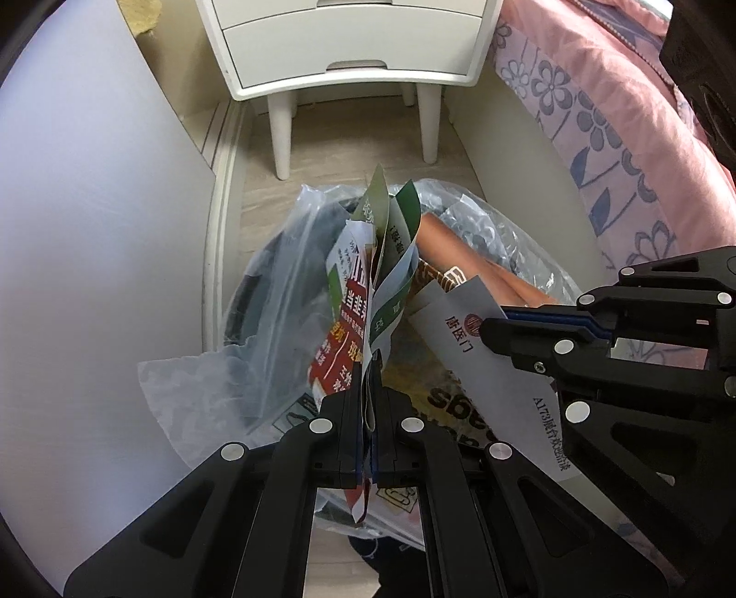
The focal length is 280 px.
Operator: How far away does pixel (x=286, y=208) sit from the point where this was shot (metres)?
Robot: Approximately 0.574 metres.
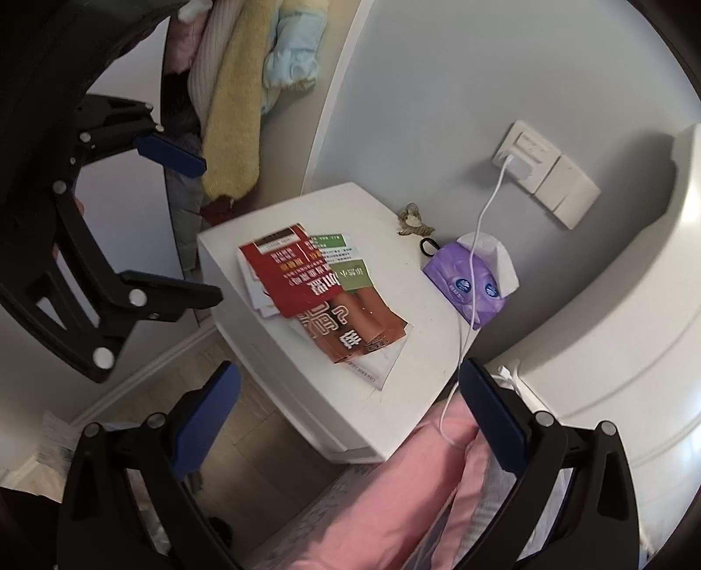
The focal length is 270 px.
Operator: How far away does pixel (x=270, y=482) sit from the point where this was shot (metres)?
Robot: Approximately 0.583 metres.
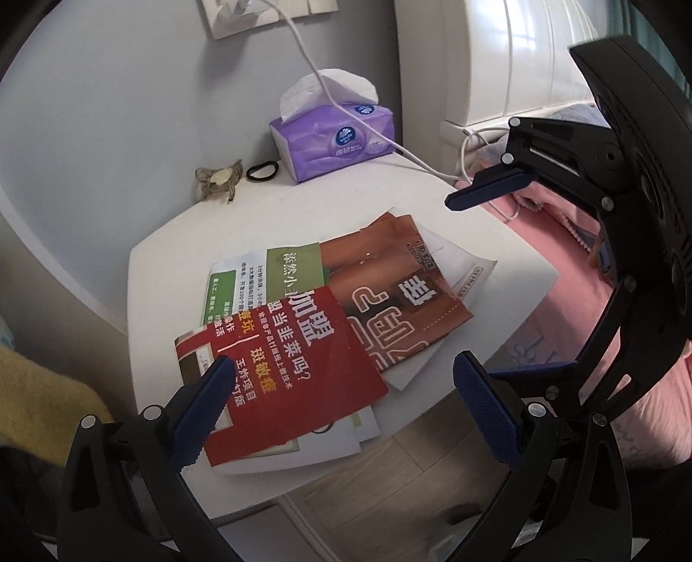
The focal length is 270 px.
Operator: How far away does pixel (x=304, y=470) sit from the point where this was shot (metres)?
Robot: Approximately 0.132 metres.
